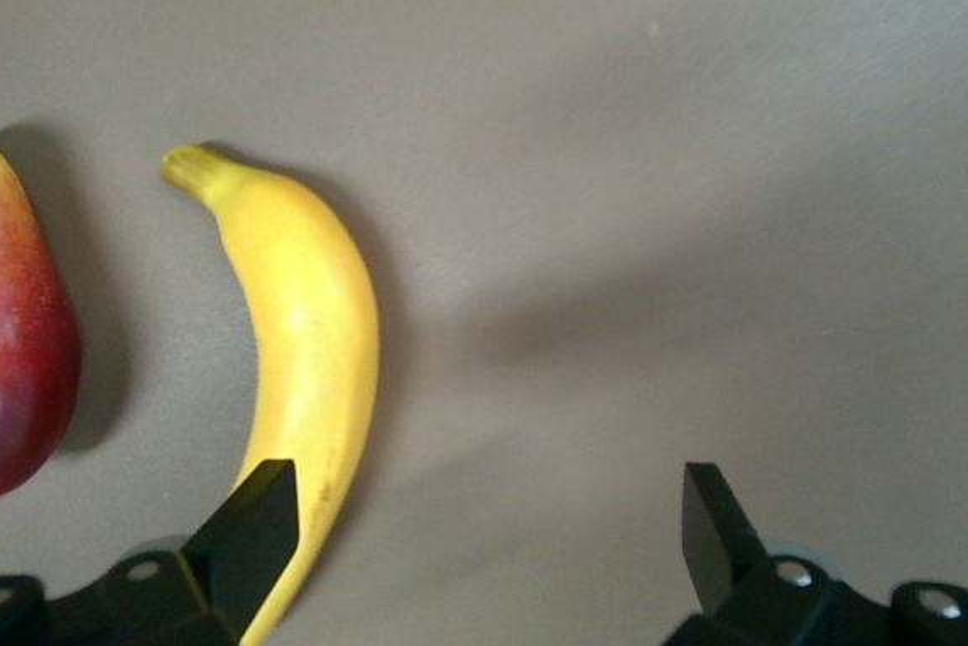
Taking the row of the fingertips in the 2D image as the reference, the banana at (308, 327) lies above it.
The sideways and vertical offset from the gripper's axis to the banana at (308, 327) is 2.3 inches to the left and 1.3 inches up.
